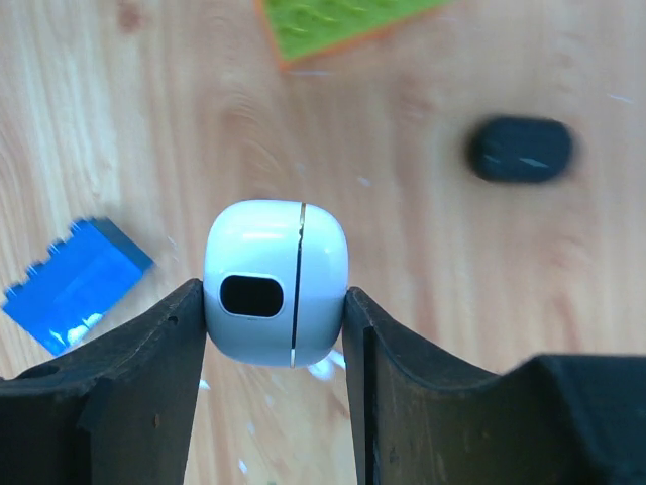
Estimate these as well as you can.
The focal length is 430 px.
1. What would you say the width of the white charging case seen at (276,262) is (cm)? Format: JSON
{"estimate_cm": 4.2}
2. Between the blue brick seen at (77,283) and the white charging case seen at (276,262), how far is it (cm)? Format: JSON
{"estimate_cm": 14.3}
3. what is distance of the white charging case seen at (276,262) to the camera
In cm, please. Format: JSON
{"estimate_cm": 12.4}
